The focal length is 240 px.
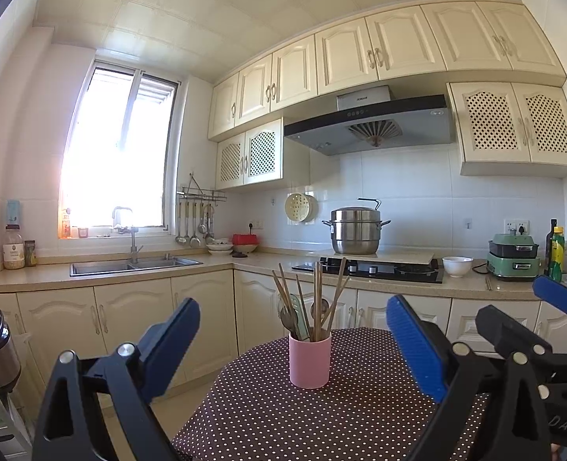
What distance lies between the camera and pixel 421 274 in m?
0.985

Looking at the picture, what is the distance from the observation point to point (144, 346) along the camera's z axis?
0.078 metres

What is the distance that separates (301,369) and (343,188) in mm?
1414

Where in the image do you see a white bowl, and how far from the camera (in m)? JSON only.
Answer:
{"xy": [457, 266], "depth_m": 0.847}

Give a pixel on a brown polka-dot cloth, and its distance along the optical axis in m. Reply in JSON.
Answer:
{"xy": [310, 433], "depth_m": 0.273}

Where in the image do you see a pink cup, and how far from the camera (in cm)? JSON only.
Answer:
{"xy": [310, 360], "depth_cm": 39.9}

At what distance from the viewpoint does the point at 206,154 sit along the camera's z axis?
6.442 ft

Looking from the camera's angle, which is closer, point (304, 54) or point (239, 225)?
point (304, 54)

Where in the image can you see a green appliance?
(514, 258)

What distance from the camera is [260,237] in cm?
216.5

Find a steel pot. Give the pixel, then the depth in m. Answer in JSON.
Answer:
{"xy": [355, 230], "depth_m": 1.216}

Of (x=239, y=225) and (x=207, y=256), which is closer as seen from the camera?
(x=207, y=256)

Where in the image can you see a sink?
(133, 266)

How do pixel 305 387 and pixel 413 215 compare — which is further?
pixel 413 215

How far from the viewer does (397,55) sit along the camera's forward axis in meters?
0.919

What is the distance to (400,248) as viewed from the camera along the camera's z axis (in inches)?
54.82

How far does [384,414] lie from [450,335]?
0.649 m

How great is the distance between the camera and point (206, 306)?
133.4 centimetres

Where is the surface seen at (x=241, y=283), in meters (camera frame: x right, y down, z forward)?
(-0.258, 0.328, 1.454)

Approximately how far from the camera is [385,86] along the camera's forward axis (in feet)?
3.414

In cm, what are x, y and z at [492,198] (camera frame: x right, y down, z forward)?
(119.9, -18.8, 100.1)

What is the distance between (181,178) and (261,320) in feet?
4.113

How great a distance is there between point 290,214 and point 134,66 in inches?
73.77
